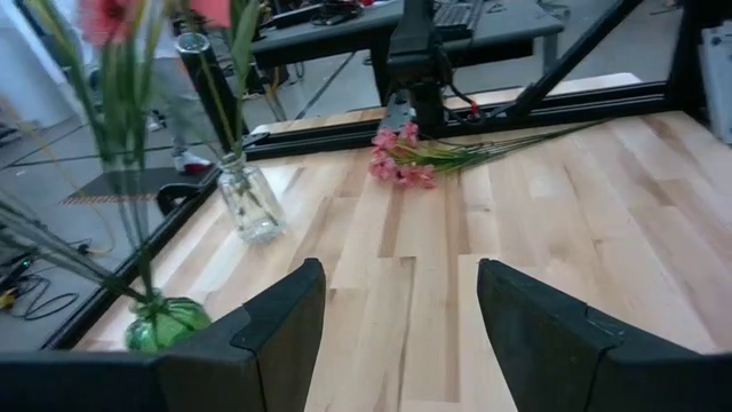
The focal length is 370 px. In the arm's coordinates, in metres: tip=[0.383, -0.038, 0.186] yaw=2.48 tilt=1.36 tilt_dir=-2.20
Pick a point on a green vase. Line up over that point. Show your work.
Green vase: at (168, 318)
Where the gripper would land: below the picture
Gap right in the picture ~ -0.212 m
Gap up in the picture ~ 0.137 m
Picture right, in the arm's axes = (cos(yaw), sin(yaw)) = (cos(2.48), sin(2.48)) = (-0.789, 0.614)
Picture up, in the arm's axes = (-sin(yaw), cos(yaw)) = (-0.614, -0.789)
Move = gap right * picture right + gap up * picture up = -0.212 * (-0.789, 0.614) + 0.137 * (-0.614, -0.789) = (0.083, -0.238) m
Goal = tip + move = (0.383, -0.038) + (0.083, -0.238) = (0.466, -0.276) m
Length of the move = sqrt(0.083**2 + (-0.238)**2) = 0.252 m
Lined up before moving (within 0.02 m)? 0.252 >= 0.02, so no
